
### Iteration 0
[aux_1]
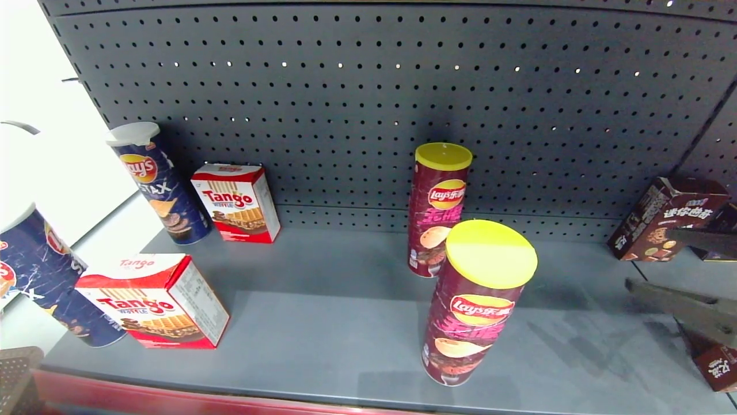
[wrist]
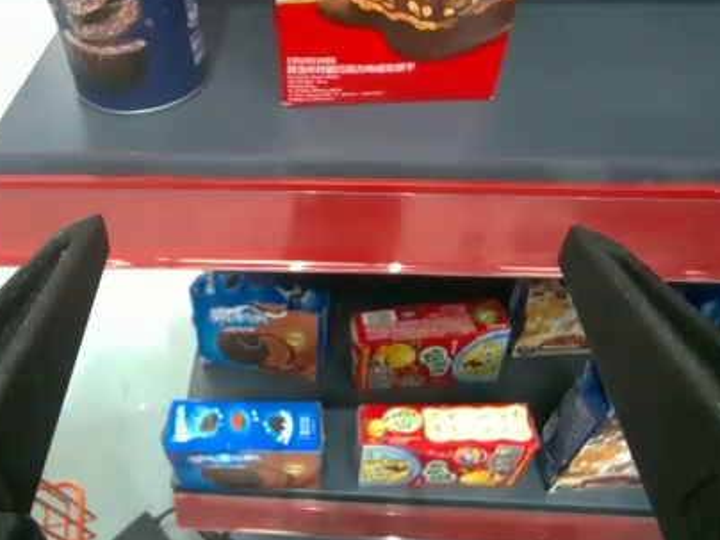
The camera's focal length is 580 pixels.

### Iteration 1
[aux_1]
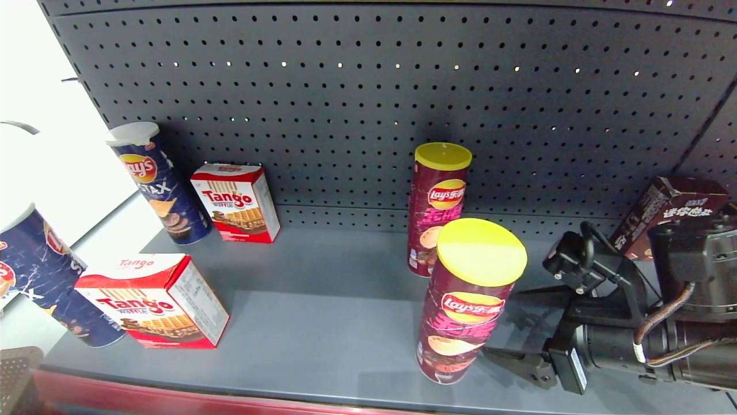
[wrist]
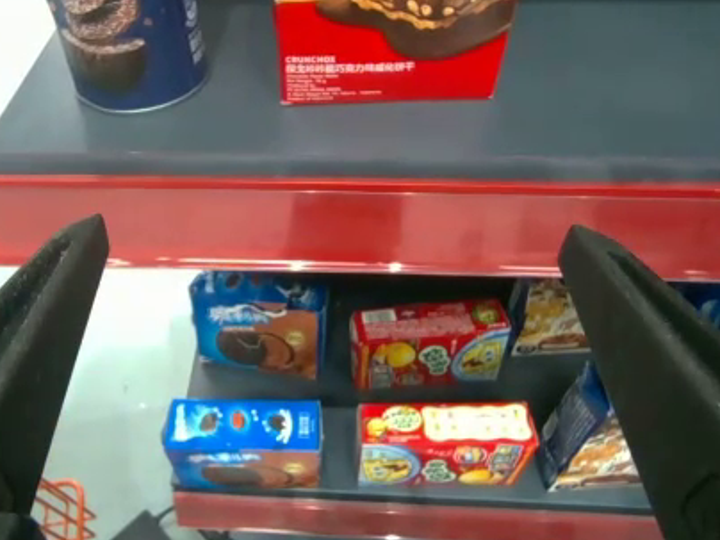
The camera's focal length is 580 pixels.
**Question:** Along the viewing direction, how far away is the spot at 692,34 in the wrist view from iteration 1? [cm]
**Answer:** roughly 29.3 cm

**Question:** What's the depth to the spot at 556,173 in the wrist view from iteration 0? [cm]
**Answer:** roughly 23.4 cm

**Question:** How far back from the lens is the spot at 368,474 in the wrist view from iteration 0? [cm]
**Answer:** roughly 48.6 cm

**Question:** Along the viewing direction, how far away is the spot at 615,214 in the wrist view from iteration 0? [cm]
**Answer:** roughly 23.7 cm

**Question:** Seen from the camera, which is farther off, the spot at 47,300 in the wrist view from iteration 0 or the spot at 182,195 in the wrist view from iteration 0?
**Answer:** the spot at 182,195 in the wrist view from iteration 0

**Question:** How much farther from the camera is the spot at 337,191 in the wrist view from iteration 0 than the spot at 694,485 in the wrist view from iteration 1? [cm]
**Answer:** 13.5 cm

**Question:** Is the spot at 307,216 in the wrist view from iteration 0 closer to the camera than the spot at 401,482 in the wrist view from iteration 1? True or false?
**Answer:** true

